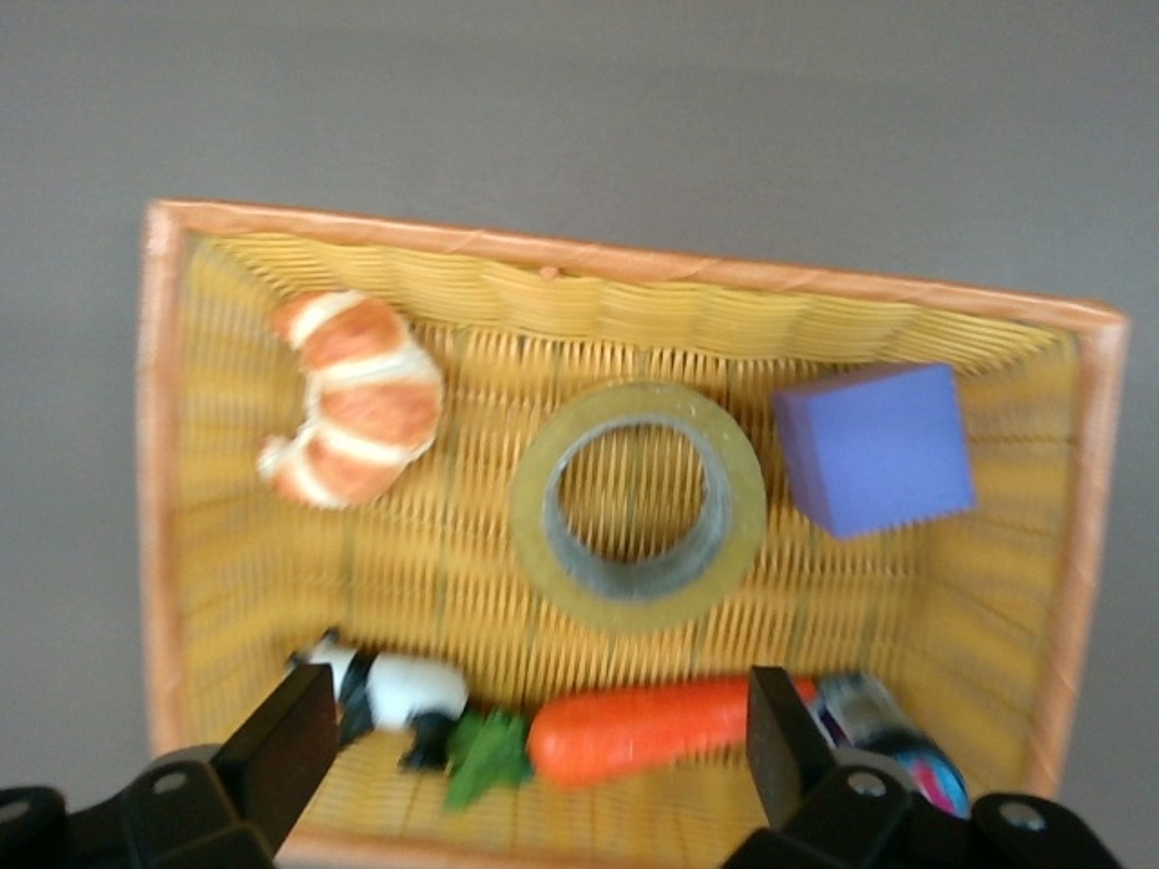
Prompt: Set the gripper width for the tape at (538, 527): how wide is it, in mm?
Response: 112 mm.

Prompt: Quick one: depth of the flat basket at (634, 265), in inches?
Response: 11.1 in.

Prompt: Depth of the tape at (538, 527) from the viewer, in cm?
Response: 31.2 cm.

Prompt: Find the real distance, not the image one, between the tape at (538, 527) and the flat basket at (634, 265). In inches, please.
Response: 4.7 in.

